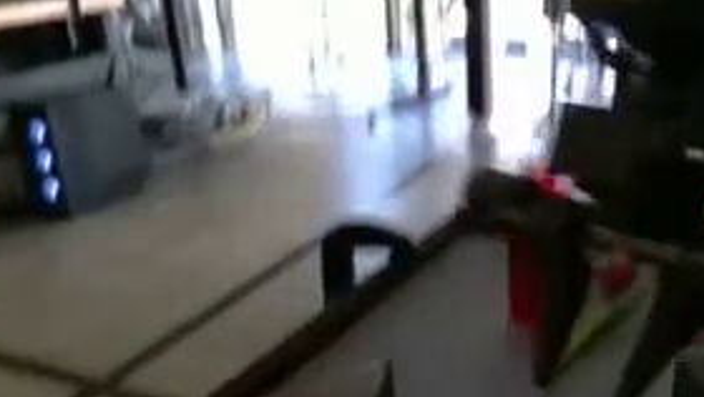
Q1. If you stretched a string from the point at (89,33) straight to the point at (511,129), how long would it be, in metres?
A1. 2.06

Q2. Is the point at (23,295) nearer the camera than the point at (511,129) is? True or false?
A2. True

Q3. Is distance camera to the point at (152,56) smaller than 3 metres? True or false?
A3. False

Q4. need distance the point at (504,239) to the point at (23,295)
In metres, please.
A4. 2.46

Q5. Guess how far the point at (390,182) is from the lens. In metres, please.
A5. 3.73

